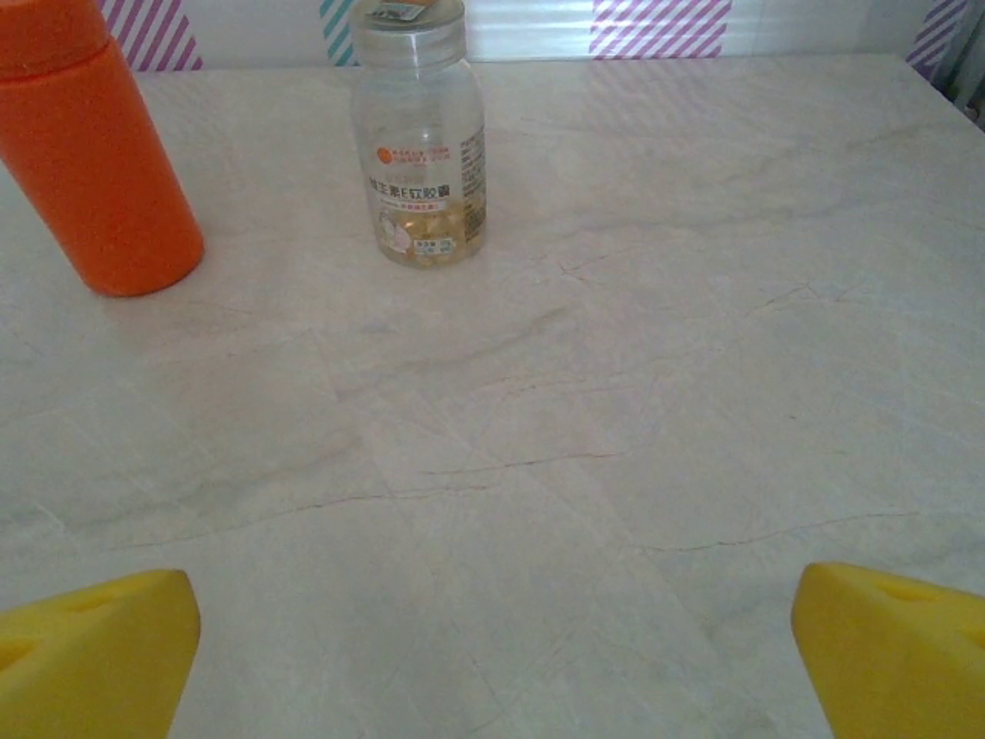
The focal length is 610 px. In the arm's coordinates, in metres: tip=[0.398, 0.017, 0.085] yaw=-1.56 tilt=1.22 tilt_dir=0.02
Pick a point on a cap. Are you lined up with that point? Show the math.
Cap: pixel (397, 34)
Where the gripper would land if it went straight down: (497, 724)
Error right in the image: about -0.031 m
Error up in the image: about 0.177 m
Image right, in the arm's axes = (cos(yaw), sin(yaw)) = (cos(-1.56), sin(-1.56)) = (0.011, -1.000)
Image up, in the arm's axes = (-sin(yaw), cos(yaw)) = (1.000, 0.011)
Move = error right * image right + error up * image up = -0.031 * (0.011, -1.000) + 0.177 * (1.000, 0.011) = (0.177, 0.033) m
Target = tip + move = (0.398, 0.017) + (0.177, 0.033) = (0.575, 0.050) m
Length of the move = sqrt(0.177^2 + 0.033^2) = 0.180 m
Lined up (within 0.02 m)? 0.180 >= 0.02, so no
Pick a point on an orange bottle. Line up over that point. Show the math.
Orange bottle: pixel (80, 145)
Where the gripper would land if it went straight down: (497, 724)
Error right in the image: about -0.142 m
Error up in the image: about 0.161 m
Image right, in the arm's axes = (cos(yaw), sin(yaw)) = (cos(-1.56), sin(-1.56)) = (0.011, -1.000)
Image up, in the arm's axes = (-sin(yaw), cos(yaw)) = (1.000, 0.011)
Move = error right * image right + error up * image up = -0.142 * (0.011, -1.000) + 0.161 * (1.000, 0.011) = (0.159, 0.144) m
Target = tip + move = (0.398, 0.017) + (0.159, 0.144) = (0.557, 0.161) m
Length of the move = sqrt(0.159^2 + 0.144^2) = 0.215 m
Lined up to begin with (within 0.02 m)? 0.215 >= 0.02, so no
